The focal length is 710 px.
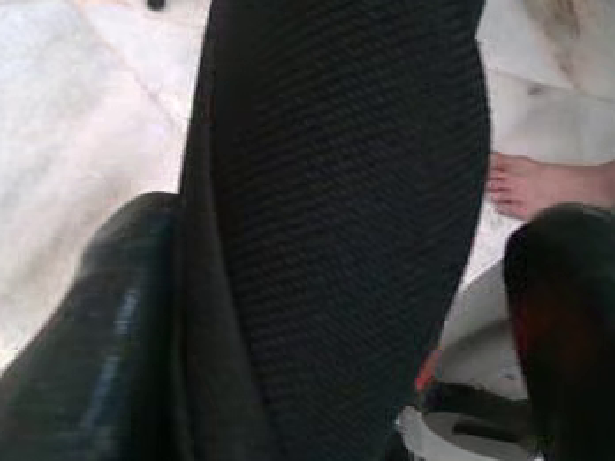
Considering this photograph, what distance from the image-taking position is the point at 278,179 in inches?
2.59

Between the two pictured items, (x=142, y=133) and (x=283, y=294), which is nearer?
(x=283, y=294)

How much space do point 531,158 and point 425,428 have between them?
56.6 centimetres

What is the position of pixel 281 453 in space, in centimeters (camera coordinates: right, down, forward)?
(-0.2, 2.1, 6.7)

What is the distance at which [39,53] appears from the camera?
0.87 m

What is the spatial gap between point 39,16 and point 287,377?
37.11 inches

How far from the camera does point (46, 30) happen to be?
0.89 m

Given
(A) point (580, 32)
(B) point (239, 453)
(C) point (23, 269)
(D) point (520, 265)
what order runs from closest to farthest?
(B) point (239, 453) → (D) point (520, 265) → (C) point (23, 269) → (A) point (580, 32)

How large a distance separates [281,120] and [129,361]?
2.5cm

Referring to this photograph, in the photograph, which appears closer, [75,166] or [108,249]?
[108,249]

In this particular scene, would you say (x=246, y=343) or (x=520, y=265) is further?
(x=520, y=265)

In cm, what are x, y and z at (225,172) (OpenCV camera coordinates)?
(-0.8, -0.6, 6.8)

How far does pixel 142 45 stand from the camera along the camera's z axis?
90.6 centimetres

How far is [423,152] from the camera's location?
6.6 centimetres

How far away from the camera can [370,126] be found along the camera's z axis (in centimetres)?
6.4

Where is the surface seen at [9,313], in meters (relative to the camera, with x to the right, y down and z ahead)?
(-0.309, 0.086, 0.730)

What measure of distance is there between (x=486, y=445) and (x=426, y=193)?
0.38 metres

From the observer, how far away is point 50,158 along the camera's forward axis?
0.82m

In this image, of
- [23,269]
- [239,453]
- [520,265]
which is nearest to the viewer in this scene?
[239,453]

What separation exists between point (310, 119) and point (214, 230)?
0.046 feet

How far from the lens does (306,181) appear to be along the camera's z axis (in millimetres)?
65

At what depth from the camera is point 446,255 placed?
71 millimetres
